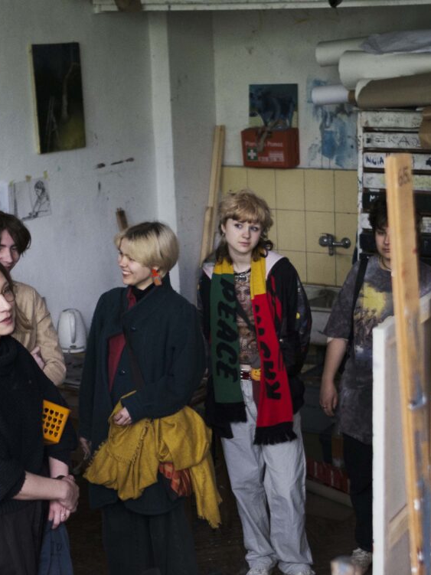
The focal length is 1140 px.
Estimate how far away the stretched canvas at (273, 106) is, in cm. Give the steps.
Edge pixels: (248, 106), (298, 106)
True span: about 23.8 cm
Apparent span = 298 - 248 = 50 px
Distance = focal length * true span / apparent span = 1140 * 23.8 / 50 = 542.6 cm
